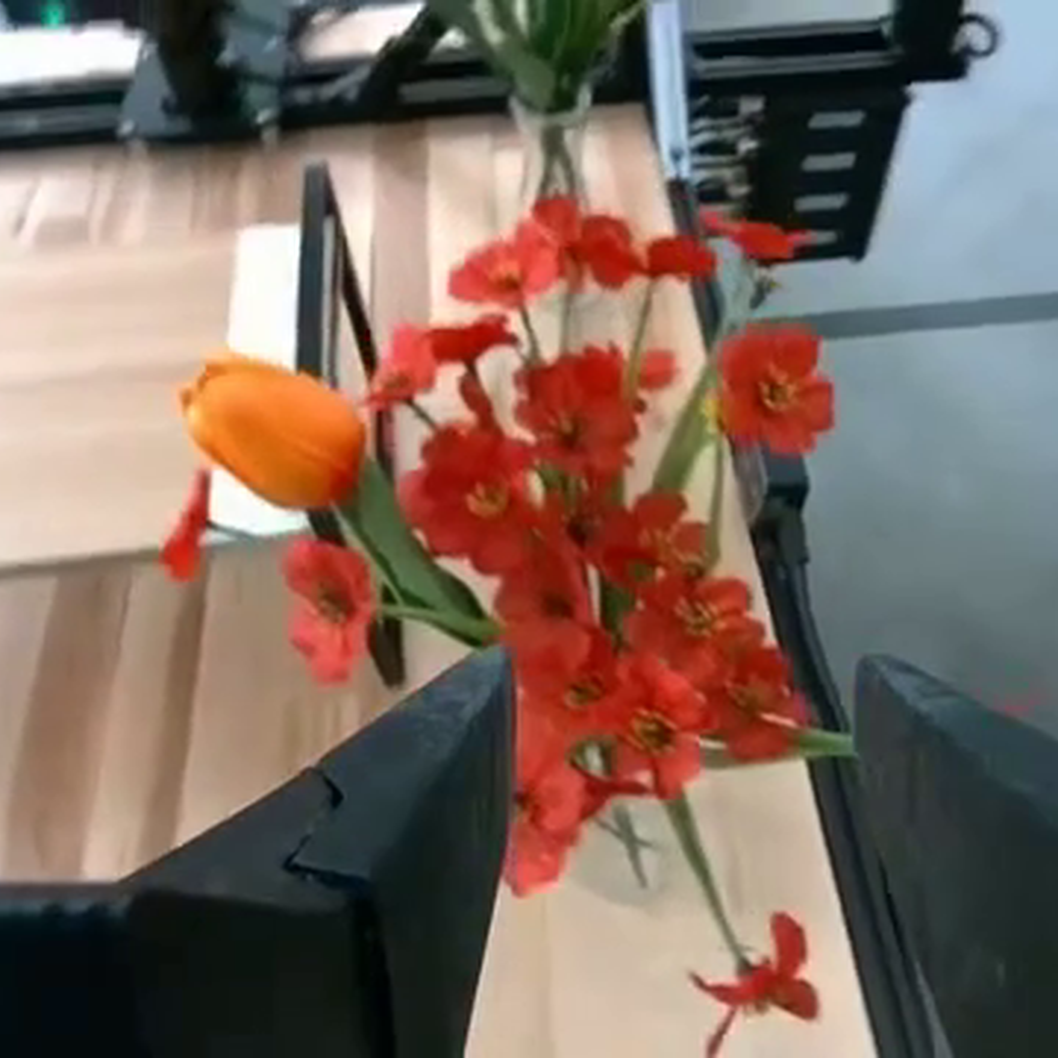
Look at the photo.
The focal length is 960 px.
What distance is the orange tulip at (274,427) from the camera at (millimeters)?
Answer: 219 mm
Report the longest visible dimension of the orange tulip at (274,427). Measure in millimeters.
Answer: 42 mm
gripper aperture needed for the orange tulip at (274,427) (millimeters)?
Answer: 28 mm
